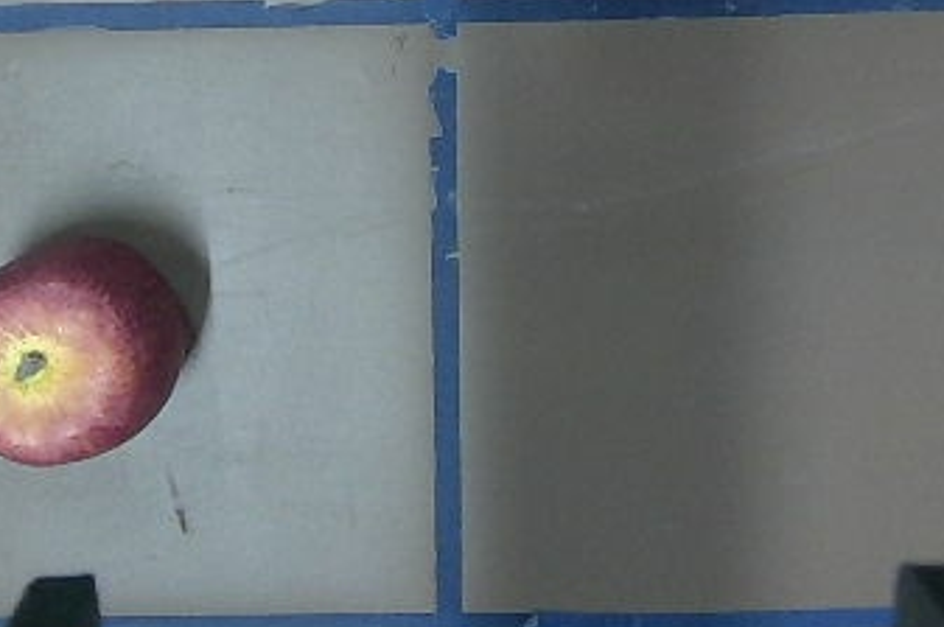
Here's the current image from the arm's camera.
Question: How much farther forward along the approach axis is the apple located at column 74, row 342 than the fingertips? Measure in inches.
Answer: The apple located at column 74, row 342: 10.3in.

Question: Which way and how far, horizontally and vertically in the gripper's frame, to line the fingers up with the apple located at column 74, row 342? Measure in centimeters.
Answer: It's 11.8cm to the left and 4.2cm down in the gripper's frame.

